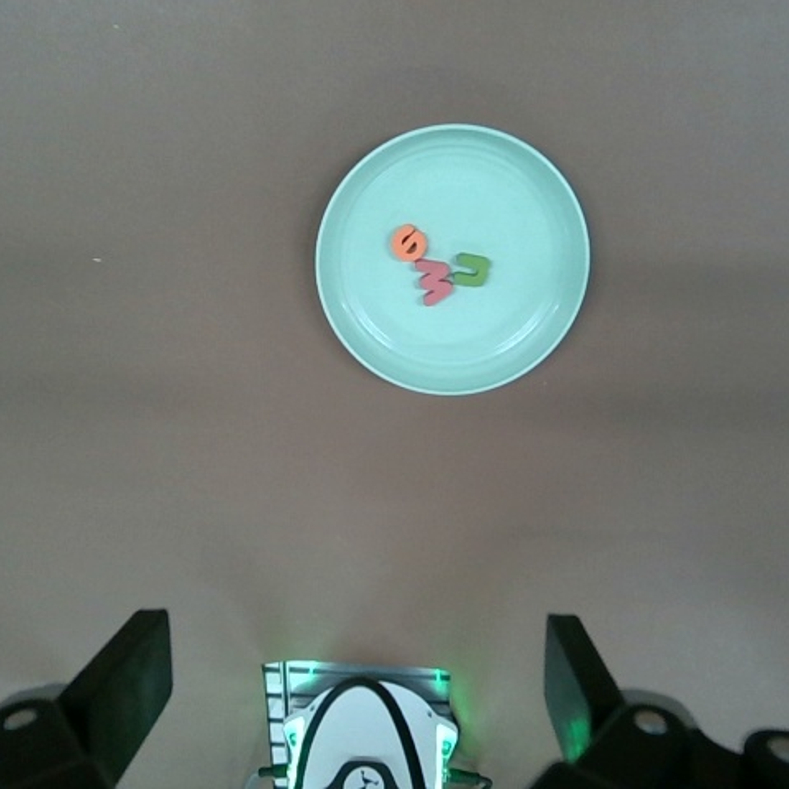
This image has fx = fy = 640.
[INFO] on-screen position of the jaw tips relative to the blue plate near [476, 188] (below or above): Below.
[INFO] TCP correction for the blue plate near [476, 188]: 2.5 in right; 6.8 in up.
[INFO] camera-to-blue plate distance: 17.9 in.
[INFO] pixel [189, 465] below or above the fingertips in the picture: Above.
